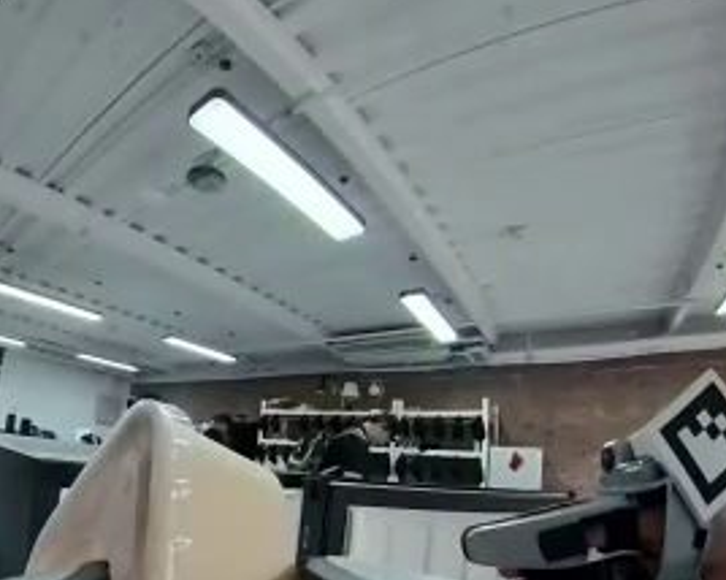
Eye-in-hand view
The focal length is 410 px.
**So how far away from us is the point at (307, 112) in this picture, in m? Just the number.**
1.82

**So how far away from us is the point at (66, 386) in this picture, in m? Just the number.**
3.95

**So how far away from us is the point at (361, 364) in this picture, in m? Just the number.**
5.04

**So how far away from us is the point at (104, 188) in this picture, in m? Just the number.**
2.40

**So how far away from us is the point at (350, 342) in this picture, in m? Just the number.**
4.85

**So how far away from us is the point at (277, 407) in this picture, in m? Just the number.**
4.81

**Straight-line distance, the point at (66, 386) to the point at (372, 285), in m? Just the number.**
3.79

